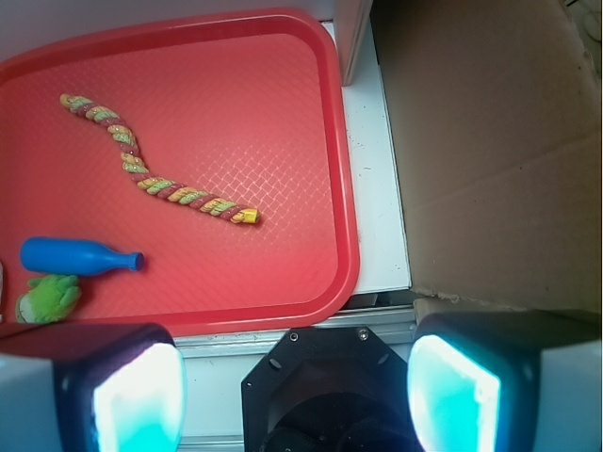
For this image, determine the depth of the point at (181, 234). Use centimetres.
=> 28.6 cm.
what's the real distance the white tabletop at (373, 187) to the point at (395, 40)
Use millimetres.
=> 126 mm.
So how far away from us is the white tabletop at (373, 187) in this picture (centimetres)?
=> 28.8 cm.
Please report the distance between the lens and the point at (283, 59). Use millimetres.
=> 299 mm.
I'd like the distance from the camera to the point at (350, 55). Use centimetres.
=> 25.4 cm.
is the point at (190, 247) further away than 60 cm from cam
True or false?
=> False.
